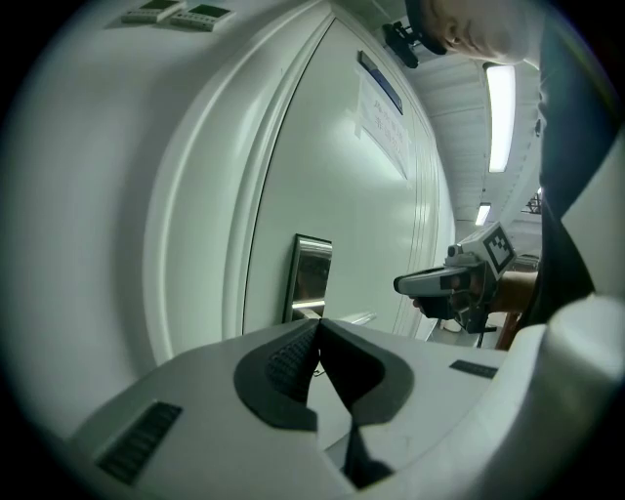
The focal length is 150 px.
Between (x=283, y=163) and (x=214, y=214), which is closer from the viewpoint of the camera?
(x=214, y=214)

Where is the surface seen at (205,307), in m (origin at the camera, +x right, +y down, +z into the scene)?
(-0.126, 0.067, 0.141)

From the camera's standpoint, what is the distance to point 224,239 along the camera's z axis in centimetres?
15.2

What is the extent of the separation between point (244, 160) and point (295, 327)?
0.612 feet

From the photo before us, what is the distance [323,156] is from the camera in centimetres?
23.7

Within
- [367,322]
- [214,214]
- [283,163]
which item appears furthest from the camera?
[367,322]

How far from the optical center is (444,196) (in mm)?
969

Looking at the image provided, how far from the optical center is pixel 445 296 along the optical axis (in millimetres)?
162

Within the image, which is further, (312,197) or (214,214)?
(312,197)

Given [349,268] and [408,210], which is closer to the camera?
[349,268]

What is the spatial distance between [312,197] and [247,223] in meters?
0.111

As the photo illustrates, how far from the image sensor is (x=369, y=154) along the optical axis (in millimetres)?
316

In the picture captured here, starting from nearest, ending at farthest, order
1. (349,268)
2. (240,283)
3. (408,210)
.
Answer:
(240,283) < (349,268) < (408,210)

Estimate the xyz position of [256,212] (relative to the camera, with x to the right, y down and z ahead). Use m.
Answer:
(-0.076, -0.047, 0.181)

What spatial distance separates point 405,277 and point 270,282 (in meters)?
0.196

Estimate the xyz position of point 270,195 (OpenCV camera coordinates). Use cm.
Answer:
(-6.0, -7.3, 19.2)

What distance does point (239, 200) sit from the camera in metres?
0.160

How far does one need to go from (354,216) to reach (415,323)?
87.4cm

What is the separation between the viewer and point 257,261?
0.190m

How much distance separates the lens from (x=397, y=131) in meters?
0.412

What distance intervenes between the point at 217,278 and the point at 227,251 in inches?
1.34

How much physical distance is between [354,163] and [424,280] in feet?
0.867

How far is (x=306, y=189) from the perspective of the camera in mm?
224
